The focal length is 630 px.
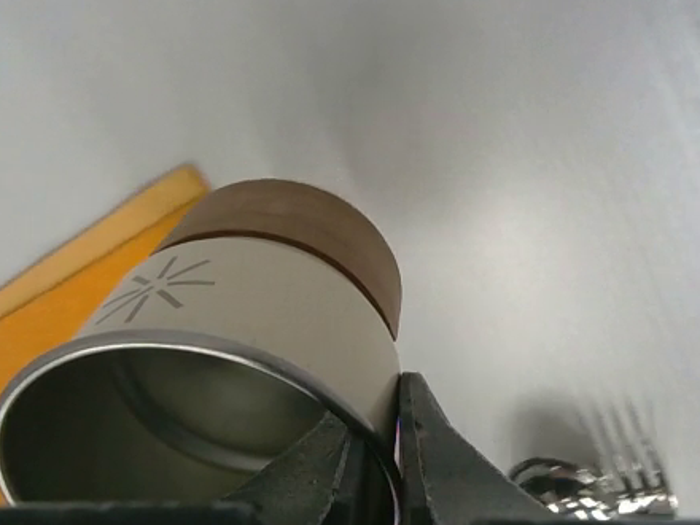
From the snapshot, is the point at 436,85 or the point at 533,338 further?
the point at 533,338

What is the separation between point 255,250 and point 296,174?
115mm

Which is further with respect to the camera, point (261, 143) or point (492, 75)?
point (261, 143)

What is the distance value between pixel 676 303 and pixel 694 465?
7.4cm

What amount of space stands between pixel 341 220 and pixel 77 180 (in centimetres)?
16.6

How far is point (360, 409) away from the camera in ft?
0.345

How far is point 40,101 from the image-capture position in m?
0.254

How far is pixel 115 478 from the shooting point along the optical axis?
0.460 feet

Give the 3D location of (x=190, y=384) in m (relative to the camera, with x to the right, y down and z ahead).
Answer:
(-0.038, 0.029, 0.152)

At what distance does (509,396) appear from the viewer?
24.5cm

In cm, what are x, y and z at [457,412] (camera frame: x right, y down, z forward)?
(4.5, 6.3, 25.5)

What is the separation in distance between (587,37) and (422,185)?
71 millimetres

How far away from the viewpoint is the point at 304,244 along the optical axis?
128 millimetres

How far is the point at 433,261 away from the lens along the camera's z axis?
0.231m

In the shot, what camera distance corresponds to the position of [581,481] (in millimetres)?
233

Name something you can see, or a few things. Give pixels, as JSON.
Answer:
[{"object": "cup", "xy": [220, 363]}]

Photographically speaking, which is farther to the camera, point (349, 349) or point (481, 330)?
point (481, 330)

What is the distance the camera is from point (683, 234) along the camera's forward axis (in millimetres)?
199
